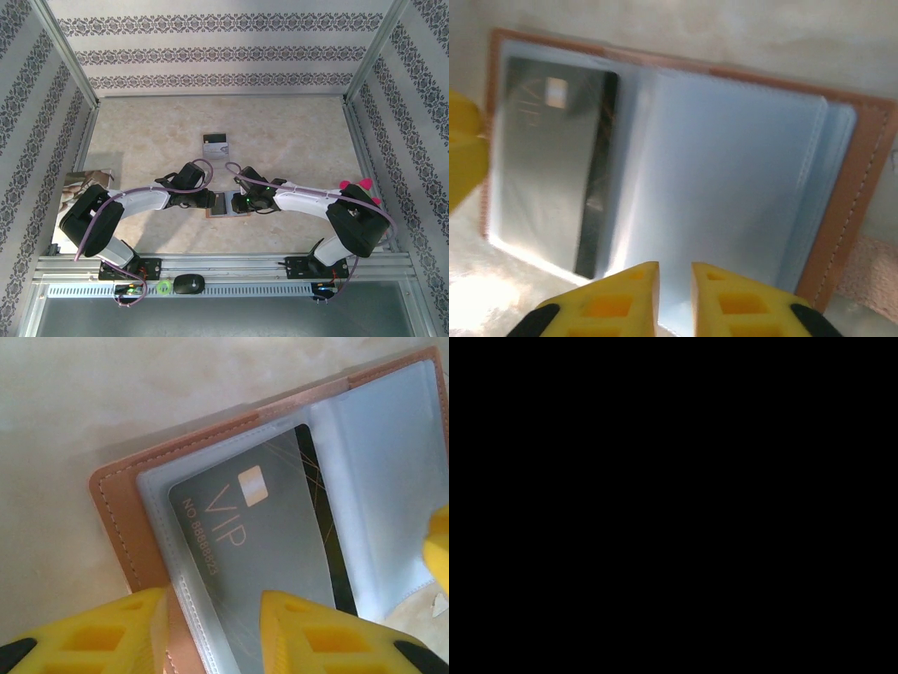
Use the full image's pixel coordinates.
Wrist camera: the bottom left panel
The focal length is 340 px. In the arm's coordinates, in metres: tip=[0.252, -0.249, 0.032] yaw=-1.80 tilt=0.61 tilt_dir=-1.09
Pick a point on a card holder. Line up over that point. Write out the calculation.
Card holder: pixel (119, 524)
Spot straight below the gripper: (202, 596)
Error right in the image ≈ -0.024 m
Error up in the image ≈ 0.023 m
Image right, in the arm's axes = (cos(yaw), sin(yaw)) = (cos(-1.80), sin(-1.80)) = (-0.227, -0.974)
Image up, in the arm's axes = (-sin(yaw), cos(yaw)) = (0.974, -0.227)
Move = error right * image right + error up * image up = -0.024 * (-0.227, -0.974) + 0.023 * (0.974, -0.227) = (0.028, 0.018) m
Target = tip + move = (0.252, -0.249) + (0.028, 0.018) = (0.280, -0.231) m
Distance to move = sqrt(0.028^2 + 0.018^2) = 0.033 m
Lined up before the move (within 0.02 m)? 0.033 >= 0.02, so no
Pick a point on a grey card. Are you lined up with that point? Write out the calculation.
Grey card: pixel (260, 532)
Spot straight below the gripper: (202, 596)
Error right in the image ≈ 0.019 m
Error up in the image ≈ 0.018 m
Image right, in the arm's axes = (cos(yaw), sin(yaw)) = (cos(-1.80), sin(-1.80)) = (-0.227, -0.974)
Image up, in the arm's axes = (-sin(yaw), cos(yaw)) = (0.974, -0.227)
Move = error right * image right + error up * image up = 0.019 * (-0.227, -0.974) + 0.018 * (0.974, -0.227) = (0.013, -0.023) m
Target = tip + move = (0.252, -0.249) + (0.013, -0.023) = (0.265, -0.272) m
Distance to move = sqrt(0.013^2 + (-0.023)^2) = 0.026 m
Lined up (within 0.02 m)? 0.026 >= 0.02, so no
